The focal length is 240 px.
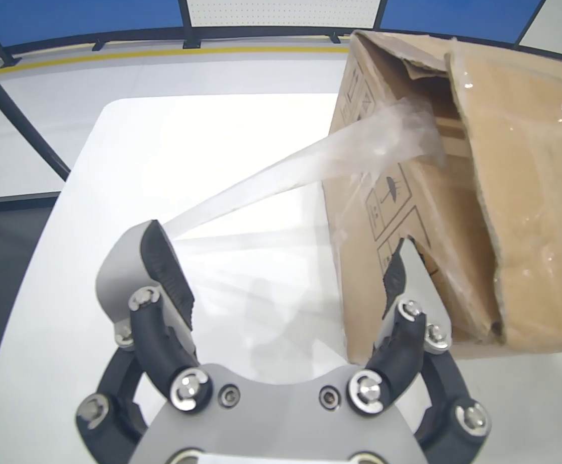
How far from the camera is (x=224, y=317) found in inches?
9.08

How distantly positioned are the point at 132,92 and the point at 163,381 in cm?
194.3

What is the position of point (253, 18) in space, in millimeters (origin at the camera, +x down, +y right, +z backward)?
(-1640, -218, -1754)

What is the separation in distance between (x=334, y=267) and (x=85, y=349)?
0.252 meters

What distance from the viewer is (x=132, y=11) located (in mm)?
1628

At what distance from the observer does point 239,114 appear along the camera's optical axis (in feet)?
1.286

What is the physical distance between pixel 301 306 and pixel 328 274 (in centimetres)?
4.5

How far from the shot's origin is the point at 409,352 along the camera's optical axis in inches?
2.81

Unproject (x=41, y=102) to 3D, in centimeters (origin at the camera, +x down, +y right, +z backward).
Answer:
(-82.4, -152.8, -139.3)

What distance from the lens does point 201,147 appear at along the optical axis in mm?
348

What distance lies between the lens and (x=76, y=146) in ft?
3.963

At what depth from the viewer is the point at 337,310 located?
0.780 feet

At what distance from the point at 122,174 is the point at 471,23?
2925 mm

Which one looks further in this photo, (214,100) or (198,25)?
(198,25)

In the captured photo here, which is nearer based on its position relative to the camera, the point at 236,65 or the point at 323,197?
the point at 323,197

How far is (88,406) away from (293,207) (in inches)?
10.15

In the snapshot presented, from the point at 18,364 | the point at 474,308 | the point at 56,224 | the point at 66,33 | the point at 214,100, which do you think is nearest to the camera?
the point at 474,308

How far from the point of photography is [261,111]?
0.399m

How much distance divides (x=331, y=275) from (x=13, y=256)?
628 mm

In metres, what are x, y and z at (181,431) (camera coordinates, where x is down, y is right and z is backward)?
(0.047, -0.023, -0.054)

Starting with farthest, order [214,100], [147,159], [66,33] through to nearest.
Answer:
[66,33] > [214,100] > [147,159]

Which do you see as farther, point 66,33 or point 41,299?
point 66,33

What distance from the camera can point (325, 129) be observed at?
0.382m
